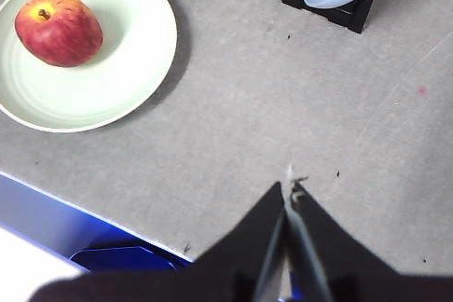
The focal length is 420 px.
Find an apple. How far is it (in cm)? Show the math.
Position in the image: (60, 28)
Edge pixels: (33, 56), (85, 4)
Apparent size = √((85 - 33)² + (56 - 4)²) = 74 px
Real size ≈ 7.0 cm
Depth = focal length × real size / apparent size = 420 × 7.0 / 74 = 39.7 cm
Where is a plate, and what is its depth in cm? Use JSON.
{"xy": [123, 67], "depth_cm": 45.5}
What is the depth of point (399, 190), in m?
0.423
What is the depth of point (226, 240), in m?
0.091
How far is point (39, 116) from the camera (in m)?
0.423
